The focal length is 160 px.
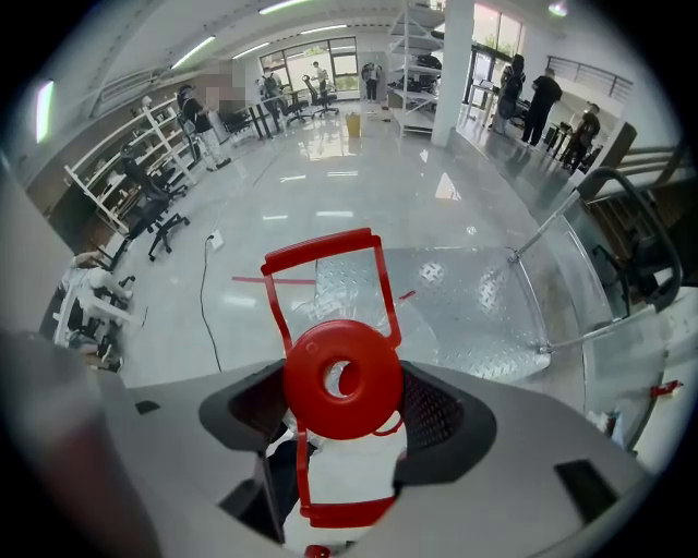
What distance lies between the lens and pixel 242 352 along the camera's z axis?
30.11 inches

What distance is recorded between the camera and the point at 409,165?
4.750 ft

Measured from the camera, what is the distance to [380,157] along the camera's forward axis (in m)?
1.56

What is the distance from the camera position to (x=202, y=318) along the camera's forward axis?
0.87 metres

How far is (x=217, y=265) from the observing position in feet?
3.44

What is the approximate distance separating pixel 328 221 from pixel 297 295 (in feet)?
1.89

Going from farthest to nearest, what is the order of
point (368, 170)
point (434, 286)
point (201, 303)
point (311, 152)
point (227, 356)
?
point (311, 152) > point (368, 170) > point (201, 303) > point (227, 356) > point (434, 286)

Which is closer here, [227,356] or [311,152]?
[227,356]

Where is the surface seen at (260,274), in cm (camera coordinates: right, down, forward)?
(-54.4, -5.3, 97.4)

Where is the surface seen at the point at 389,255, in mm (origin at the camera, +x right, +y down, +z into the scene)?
(195, -120, 718)

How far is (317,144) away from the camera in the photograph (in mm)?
1908

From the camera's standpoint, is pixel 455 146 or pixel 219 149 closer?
pixel 455 146

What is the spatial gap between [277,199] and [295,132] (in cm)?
238.2

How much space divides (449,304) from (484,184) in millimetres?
1412

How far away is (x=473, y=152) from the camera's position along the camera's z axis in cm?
117.1

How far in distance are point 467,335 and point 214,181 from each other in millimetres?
3229

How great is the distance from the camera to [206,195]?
64.81 inches
